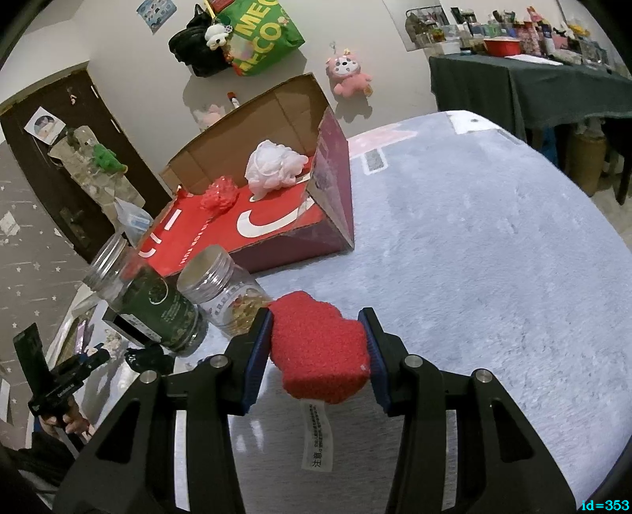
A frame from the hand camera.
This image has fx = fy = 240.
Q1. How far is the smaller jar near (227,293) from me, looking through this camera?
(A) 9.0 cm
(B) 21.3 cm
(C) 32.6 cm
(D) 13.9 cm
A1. D

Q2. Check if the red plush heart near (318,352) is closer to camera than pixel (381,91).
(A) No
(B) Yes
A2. B

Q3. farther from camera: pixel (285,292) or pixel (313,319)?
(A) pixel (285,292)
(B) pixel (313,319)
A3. A

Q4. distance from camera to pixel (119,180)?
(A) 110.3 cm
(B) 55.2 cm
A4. A

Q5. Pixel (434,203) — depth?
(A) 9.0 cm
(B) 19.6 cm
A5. B

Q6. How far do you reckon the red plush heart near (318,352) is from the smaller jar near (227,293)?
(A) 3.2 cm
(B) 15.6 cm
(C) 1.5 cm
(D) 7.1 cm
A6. D

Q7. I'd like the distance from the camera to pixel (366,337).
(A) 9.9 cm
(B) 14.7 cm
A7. A

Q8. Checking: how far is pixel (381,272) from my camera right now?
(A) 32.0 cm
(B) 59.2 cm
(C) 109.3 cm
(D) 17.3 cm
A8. D

